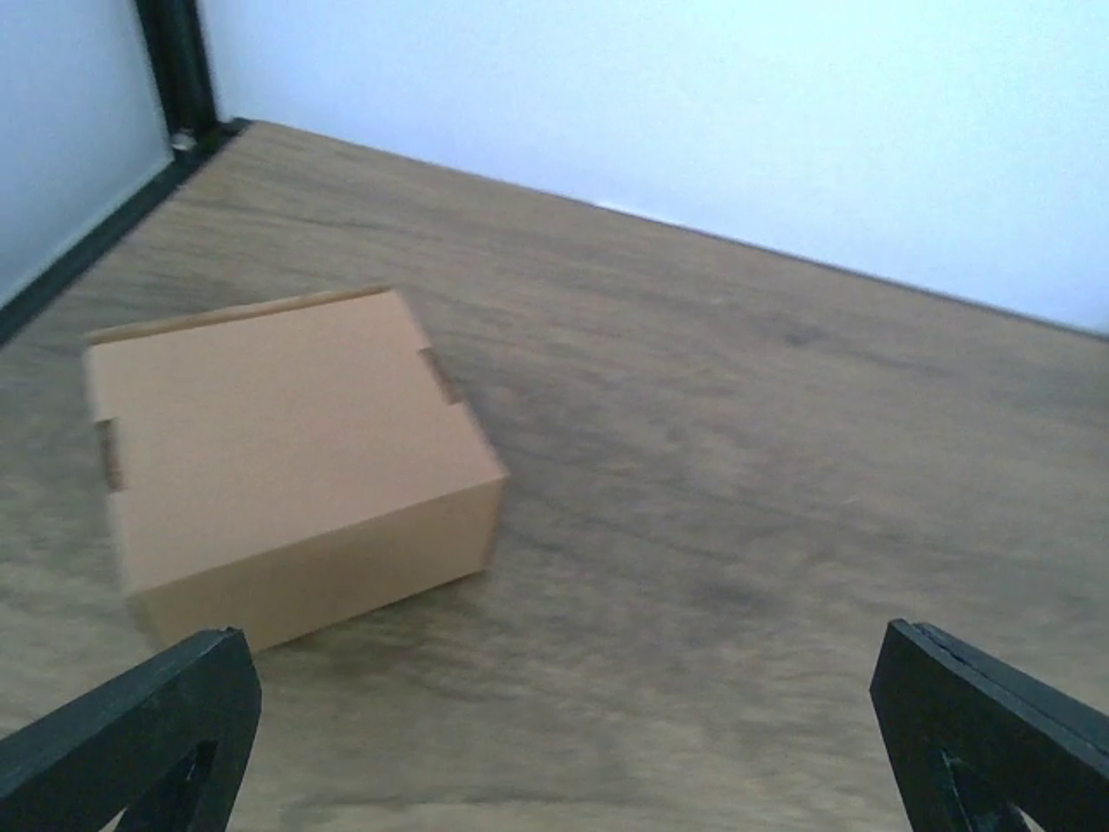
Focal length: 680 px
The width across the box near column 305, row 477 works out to 0.113 m.
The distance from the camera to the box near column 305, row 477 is 0.212 m.
